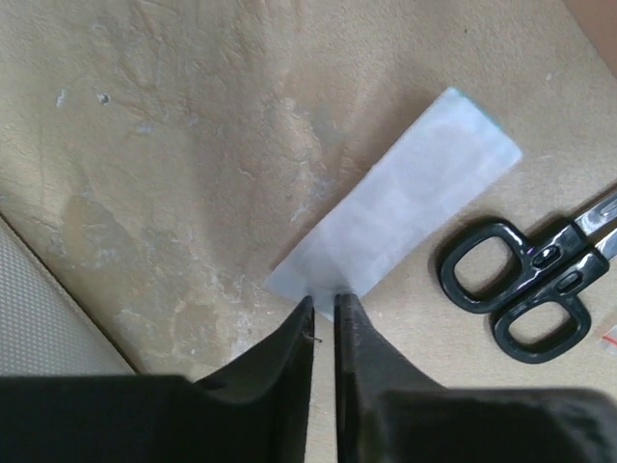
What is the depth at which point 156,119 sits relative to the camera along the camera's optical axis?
13.3cm

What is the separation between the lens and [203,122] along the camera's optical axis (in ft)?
0.432

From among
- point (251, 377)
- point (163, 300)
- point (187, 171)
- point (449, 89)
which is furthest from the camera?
point (163, 300)

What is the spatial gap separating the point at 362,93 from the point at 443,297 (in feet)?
0.249

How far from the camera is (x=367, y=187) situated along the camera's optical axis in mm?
131

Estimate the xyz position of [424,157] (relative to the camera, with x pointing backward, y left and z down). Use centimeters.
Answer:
(-12.4, -3.6, -2.3)

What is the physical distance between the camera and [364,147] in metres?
0.128

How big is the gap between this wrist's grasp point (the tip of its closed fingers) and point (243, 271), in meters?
0.034

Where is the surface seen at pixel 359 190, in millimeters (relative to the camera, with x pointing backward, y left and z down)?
(-132, -16, -13)

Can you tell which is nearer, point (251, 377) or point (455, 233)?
point (251, 377)

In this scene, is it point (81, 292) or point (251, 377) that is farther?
point (81, 292)

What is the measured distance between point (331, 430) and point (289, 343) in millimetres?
97

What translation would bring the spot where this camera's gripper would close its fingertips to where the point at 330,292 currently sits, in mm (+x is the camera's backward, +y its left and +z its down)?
(-1, 1, -4)

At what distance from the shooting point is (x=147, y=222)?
14.7cm

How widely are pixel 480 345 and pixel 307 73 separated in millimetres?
114

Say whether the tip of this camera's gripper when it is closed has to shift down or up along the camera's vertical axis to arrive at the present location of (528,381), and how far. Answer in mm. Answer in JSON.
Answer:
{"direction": "down", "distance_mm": 33}

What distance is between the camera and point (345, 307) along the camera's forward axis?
0.436 ft

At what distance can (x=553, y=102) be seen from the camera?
0.380 feet

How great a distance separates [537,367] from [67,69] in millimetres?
190

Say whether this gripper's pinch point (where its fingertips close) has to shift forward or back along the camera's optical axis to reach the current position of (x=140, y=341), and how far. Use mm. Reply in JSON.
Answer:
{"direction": "forward", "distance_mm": 19}

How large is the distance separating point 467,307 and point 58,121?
0.478 feet

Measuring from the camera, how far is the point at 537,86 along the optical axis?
0.377ft

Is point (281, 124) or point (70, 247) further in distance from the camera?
point (70, 247)

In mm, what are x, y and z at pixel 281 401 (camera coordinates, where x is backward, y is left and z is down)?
(-70, 4, 28)

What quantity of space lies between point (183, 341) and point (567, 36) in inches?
6.49

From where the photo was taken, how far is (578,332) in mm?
138

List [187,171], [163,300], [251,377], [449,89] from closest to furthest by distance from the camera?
[251,377], [449,89], [187,171], [163,300]
